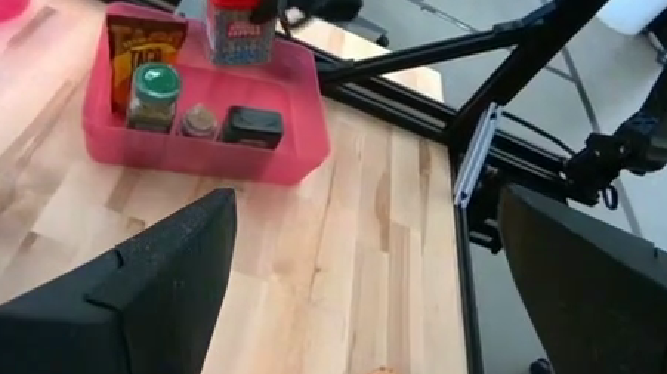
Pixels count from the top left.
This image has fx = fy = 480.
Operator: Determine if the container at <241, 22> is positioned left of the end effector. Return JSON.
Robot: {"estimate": true}
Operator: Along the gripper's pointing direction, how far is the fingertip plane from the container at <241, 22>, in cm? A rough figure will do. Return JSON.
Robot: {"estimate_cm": 37}
